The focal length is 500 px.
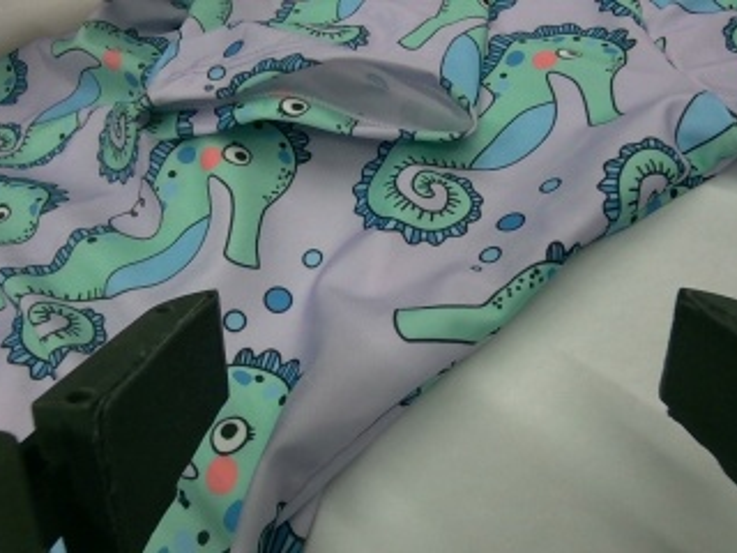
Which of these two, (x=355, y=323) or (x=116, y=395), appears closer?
(x=116, y=395)

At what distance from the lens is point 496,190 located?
0.142 metres

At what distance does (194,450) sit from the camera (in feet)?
0.273

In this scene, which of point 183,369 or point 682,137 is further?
point 682,137

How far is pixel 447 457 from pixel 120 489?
68 mm

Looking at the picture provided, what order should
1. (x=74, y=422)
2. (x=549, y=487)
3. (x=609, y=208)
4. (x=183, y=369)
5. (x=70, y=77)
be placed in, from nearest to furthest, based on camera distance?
1. (x=74, y=422)
2. (x=183, y=369)
3. (x=549, y=487)
4. (x=609, y=208)
5. (x=70, y=77)

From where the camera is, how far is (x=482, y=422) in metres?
0.112

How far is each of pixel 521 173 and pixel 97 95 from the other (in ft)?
0.625

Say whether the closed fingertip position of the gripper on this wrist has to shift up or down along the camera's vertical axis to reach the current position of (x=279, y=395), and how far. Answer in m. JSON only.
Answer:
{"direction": "down", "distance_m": 0.020}

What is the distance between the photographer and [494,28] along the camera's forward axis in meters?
0.187

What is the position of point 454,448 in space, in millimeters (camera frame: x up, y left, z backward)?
(-38, -19, -110)

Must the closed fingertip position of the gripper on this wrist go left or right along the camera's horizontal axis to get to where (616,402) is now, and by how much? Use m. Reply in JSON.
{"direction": "right", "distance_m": 0.040}

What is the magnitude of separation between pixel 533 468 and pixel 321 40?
0.508 feet

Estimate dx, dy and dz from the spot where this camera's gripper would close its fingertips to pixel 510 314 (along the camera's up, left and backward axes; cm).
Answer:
(0.0, -1.8, -0.5)

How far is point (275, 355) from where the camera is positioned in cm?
13.0

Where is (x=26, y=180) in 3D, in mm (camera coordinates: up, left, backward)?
(35, 126, -191)

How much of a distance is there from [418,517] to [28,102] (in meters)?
0.238

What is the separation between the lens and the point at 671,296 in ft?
0.393

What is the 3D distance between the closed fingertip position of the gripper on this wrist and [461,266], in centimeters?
2.0

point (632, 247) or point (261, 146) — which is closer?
point (632, 247)

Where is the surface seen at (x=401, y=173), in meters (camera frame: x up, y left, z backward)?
(0.031, -0.010, -0.153)

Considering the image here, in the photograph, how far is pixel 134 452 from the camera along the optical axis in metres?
0.067

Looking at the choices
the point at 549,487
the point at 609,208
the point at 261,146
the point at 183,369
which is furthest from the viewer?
the point at 261,146

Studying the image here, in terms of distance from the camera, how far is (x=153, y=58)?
8.81 inches

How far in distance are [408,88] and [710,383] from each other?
0.413 feet

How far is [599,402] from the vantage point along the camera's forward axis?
0.359ft
